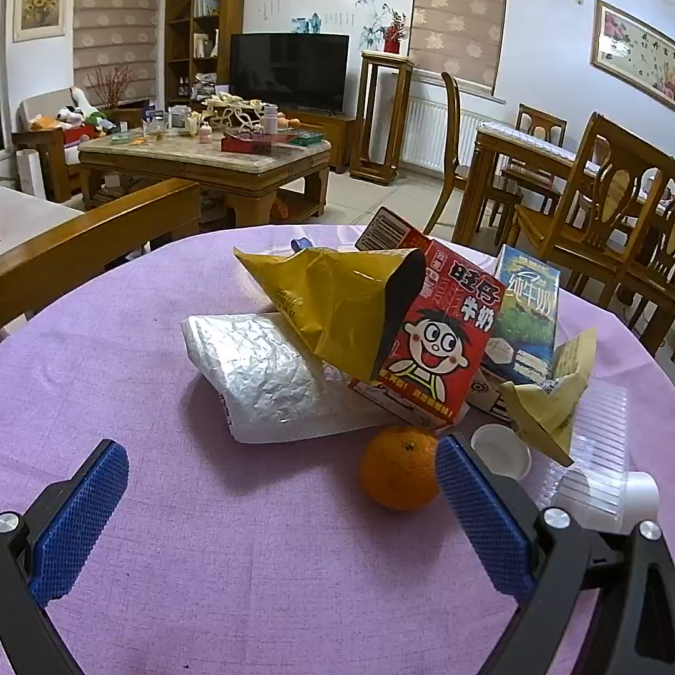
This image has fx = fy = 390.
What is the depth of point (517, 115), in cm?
231.3
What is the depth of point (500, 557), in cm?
6.4
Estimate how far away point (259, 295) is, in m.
0.285
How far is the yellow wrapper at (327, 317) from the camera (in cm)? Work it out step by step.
True size ~ 5.3 cm
Endpoints: (327, 361), (329, 249)
Size in pixels = sqrt((329 - 327)**2 + (361 - 249)**2) = 112 px
Depth = focal length * true size / size in pixels = 390 * 5.3 / 112 = 18.5 cm
